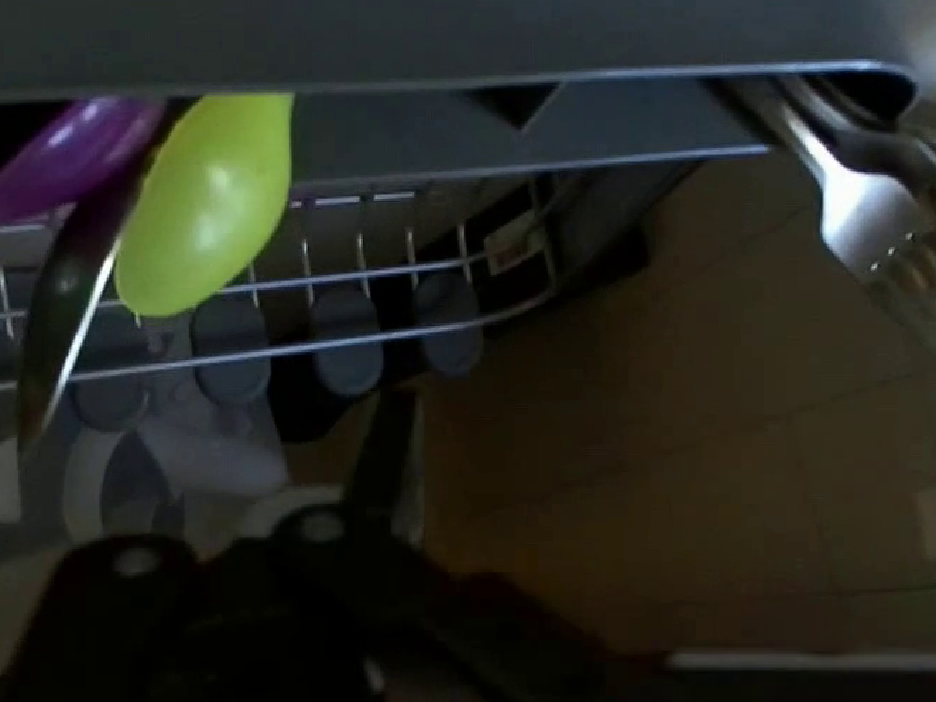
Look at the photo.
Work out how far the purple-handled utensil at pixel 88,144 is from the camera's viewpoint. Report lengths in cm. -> I'd say 18.7cm.
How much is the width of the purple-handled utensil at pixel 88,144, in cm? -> About 1.5cm across.
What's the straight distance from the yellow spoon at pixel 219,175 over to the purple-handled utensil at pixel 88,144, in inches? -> 1.0in
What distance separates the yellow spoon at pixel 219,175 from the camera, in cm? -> I'd say 20.5cm.
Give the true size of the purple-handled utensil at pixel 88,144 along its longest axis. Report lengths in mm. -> That's around 35mm.
